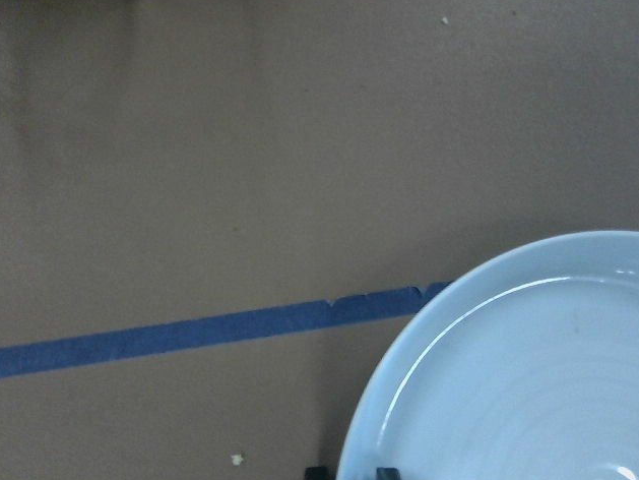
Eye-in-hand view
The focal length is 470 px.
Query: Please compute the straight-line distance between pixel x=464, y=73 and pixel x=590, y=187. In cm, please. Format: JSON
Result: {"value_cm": 6.3}
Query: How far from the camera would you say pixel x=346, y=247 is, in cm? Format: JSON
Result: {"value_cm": 16.6}
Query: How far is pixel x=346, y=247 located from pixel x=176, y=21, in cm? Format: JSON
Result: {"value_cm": 10.6}
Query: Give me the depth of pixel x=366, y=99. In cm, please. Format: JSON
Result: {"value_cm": 17.5}
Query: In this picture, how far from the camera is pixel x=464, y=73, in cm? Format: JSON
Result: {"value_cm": 17.9}
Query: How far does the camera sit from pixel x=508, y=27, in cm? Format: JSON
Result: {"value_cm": 18.2}
